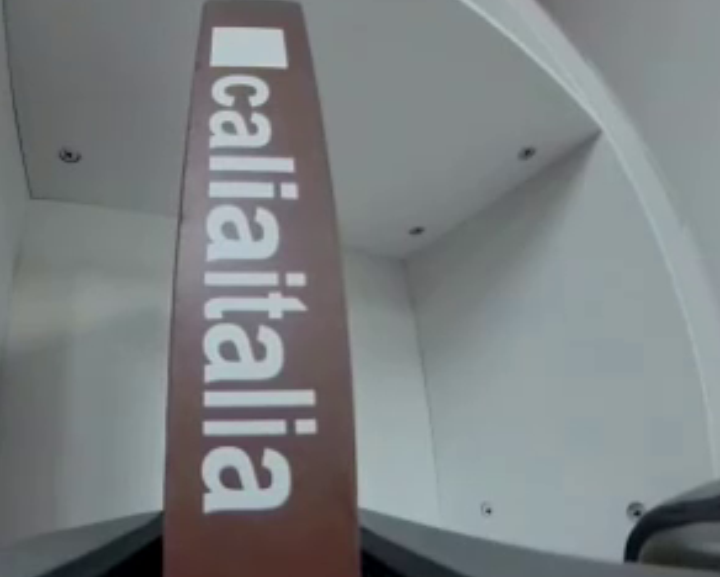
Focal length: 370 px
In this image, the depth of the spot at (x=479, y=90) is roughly 234 mm.
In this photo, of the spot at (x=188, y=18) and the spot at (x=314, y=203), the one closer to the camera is the spot at (x=314, y=203).
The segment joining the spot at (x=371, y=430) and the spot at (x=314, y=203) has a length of 280 mm.
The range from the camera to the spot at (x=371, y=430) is 329 mm.
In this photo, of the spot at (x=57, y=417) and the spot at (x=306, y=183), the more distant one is the spot at (x=57, y=417).
